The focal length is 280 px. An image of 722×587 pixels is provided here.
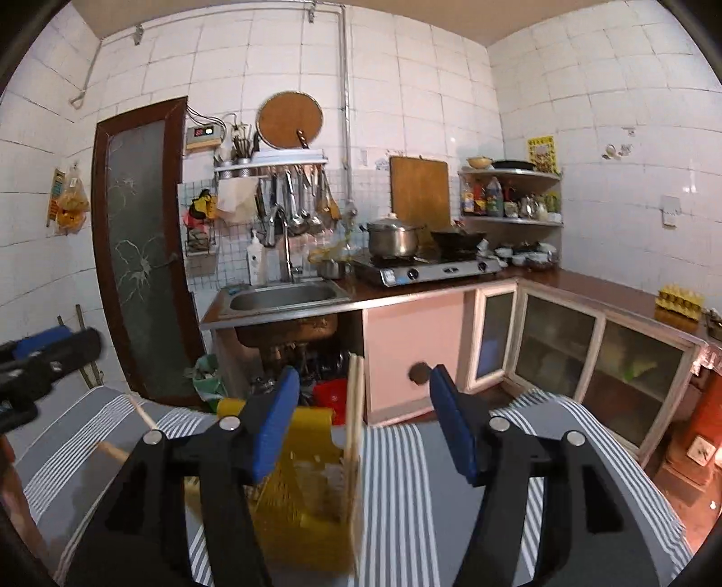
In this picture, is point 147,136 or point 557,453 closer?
point 557,453

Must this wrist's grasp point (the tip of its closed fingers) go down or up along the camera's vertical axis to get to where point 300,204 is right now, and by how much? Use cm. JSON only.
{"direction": "up", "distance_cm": 50.9}

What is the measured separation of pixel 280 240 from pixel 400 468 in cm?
129.1

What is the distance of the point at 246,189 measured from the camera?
1.18 m

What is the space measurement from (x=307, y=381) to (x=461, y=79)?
93.00 inches

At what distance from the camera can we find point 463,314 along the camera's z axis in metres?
1.33

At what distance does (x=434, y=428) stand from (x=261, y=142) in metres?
1.49

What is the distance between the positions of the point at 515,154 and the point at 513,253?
810 mm

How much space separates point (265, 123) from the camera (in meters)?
1.22

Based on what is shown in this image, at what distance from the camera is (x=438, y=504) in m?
0.25

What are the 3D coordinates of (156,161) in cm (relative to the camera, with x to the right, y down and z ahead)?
(-112.8, -74.2, 107.8)

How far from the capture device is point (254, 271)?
4.472 feet

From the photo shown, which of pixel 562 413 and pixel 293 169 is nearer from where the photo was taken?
pixel 562 413

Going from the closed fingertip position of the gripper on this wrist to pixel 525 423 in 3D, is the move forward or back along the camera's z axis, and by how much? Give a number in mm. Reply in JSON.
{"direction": "forward", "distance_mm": 218}

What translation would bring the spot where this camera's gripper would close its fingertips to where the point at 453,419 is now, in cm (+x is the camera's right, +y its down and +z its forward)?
(3.1, 0.7, -4.2)

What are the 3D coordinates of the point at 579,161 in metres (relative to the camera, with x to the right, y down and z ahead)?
(1.412, -0.876, 1.229)

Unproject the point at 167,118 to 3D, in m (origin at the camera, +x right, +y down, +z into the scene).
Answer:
(-1.078, -0.990, 1.013)

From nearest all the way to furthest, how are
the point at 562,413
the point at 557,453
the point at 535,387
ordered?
the point at 557,453, the point at 562,413, the point at 535,387

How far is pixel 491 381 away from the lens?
58.21 inches

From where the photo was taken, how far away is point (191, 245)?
44.25 inches

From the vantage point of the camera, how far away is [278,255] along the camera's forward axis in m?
1.42

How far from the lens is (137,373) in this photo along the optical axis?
4.273ft

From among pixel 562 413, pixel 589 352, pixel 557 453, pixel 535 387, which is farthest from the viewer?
pixel 535 387

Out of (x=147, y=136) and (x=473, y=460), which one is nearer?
(x=473, y=460)

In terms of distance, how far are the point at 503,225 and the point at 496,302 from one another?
0.84m

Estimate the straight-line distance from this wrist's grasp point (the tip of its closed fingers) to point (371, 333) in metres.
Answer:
1.02

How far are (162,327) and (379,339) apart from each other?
4.105 feet
